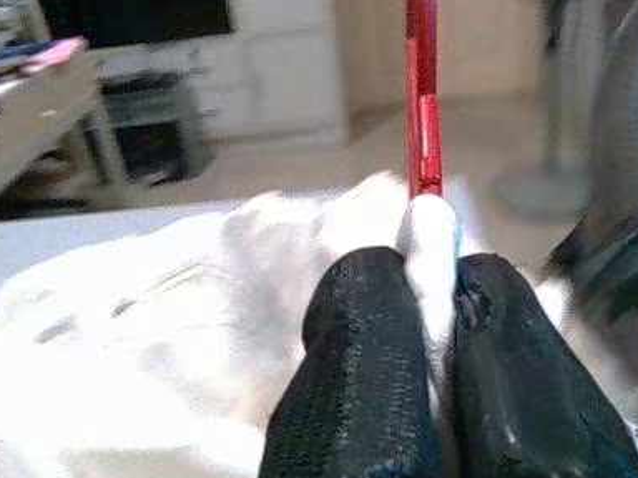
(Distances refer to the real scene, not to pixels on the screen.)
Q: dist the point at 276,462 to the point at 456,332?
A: About 2.6cm.
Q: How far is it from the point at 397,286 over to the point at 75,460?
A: About 22.3cm.
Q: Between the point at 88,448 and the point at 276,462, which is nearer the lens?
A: The point at 276,462.
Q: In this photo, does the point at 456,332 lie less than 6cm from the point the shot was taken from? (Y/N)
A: N.
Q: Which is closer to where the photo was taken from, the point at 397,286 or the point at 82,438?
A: The point at 397,286.
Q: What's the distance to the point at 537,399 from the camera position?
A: About 6.2cm.
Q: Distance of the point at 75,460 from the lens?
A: About 26.3cm.
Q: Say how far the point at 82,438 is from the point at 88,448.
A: About 0.8cm.
